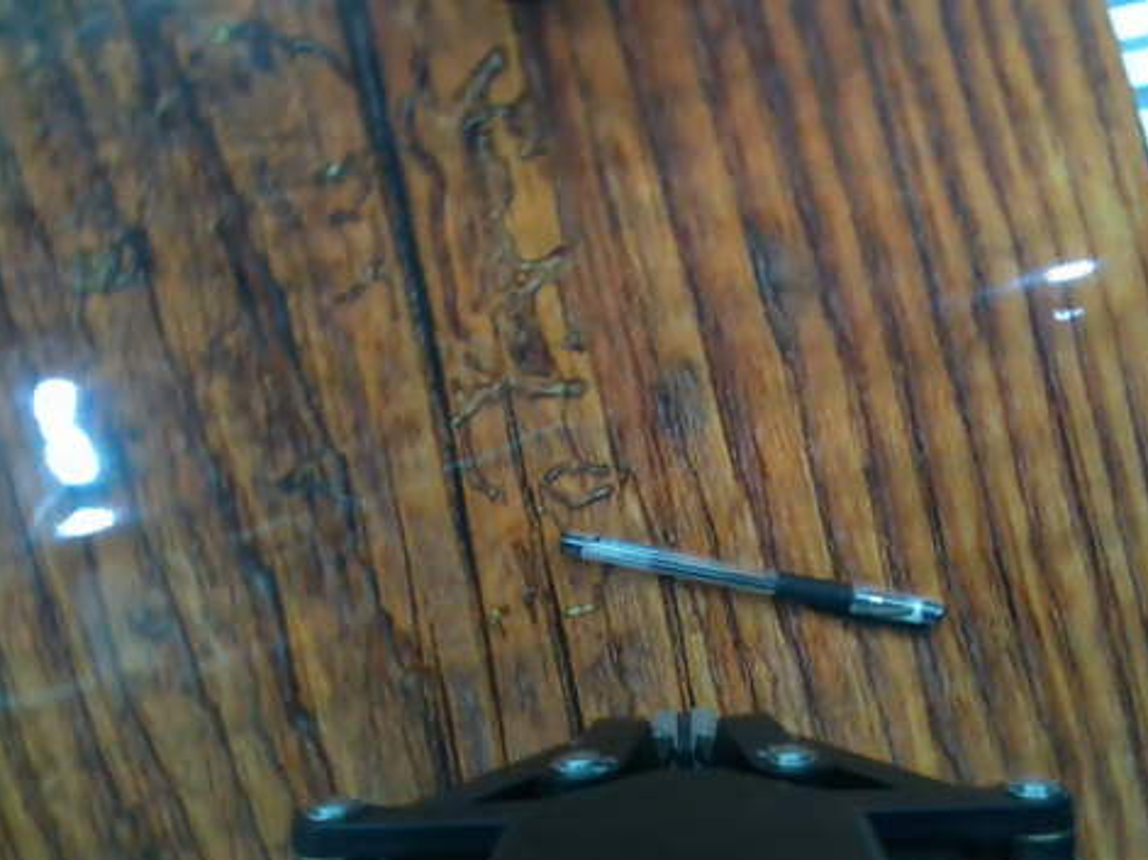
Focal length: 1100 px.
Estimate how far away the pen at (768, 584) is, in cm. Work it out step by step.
Actual size ≈ 14.7 cm
Endpoints: (560, 546), (941, 617)
Size in the image = √((941 - 560)² + (617 - 546)²) = 388 px
Distance = focal length · actual size / size in the image = 1100 · 14.7 / 388 = 41.7 cm
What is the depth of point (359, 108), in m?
0.414
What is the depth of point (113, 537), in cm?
41.7
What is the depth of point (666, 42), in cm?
41.6
